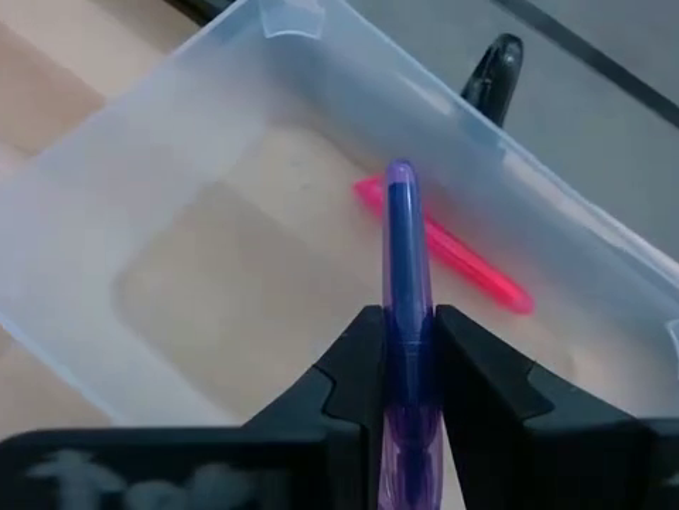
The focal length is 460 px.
distance pixel [14, 182] to pixel [433, 346] (millimeters)	174
farther from camera (pixel [433, 346] vs pixel [98, 245])	pixel [98, 245]
3D dist pixel [310, 245] to pixel [559, 319] (millimeters)	105
camera range to pixel [310, 245] (millimeters)	187
